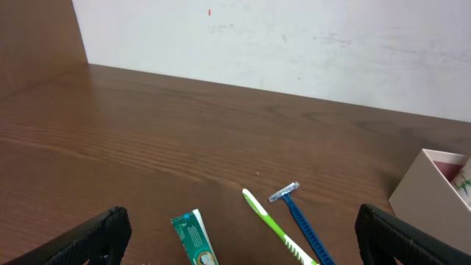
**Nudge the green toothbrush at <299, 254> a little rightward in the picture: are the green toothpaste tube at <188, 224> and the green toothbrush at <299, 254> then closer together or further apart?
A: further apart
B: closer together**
A: further apart

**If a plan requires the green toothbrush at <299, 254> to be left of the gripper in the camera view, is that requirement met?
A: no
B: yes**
A: no

